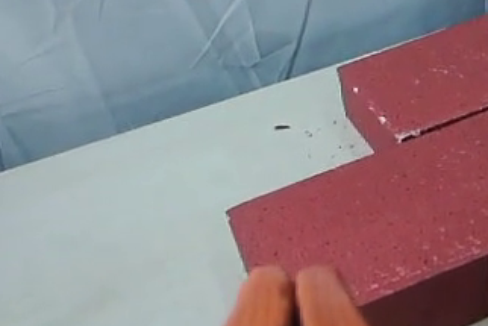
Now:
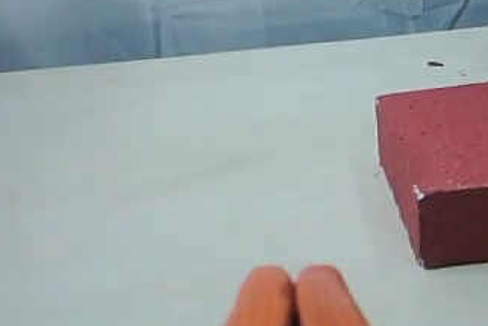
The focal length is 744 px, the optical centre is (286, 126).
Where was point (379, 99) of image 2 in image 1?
[230, 213]
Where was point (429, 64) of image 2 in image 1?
[276, 128]
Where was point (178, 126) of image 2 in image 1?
[33, 262]
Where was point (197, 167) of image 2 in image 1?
[61, 313]
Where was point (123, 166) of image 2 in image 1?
out of view
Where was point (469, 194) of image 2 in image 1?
hidden
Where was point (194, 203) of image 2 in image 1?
out of view
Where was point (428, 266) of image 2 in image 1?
out of view
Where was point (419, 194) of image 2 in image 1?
out of view
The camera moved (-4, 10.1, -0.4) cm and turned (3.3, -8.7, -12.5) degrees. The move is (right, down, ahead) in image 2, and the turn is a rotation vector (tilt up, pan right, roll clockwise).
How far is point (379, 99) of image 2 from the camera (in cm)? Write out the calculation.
Match in image 1: (230, 213)
Lens distortion: small
Without the rotation = (230, 213) rotated by (-3.3, 8.7, 12.5) degrees = (320, 254)
Shift in y = 254 - 99 = 155 px
Pixels from centre = 254 - 126 = 128 px
Depth = (focal length * move down - pixels from centre * move ahead) / shift = (744 * 10.1 - 128 * (-0.4)) / 155 = (7514.4 - (-51.2)) / 155 = 7565.6 / 155 = 48.8 cm
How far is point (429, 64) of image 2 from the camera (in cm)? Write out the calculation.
Match in image 1: (276, 128)
Lens distortion: small
Without the rotation = (276, 128) rotated by (-3.3, 8.7, 12.5) degrees = (384, 181)
Shift in y = 181 - 64 = 117 px
Pixels from centre = 181 - 126 = 55 px
Depth = (focal length * move down - pixels from centre * move ahead) / shift = (744 * 10.1 - 55 * (-0.4)) / 117 = (7514.4 - (-22)) / 117 = 7536.4 / 117 = 64.4 cm
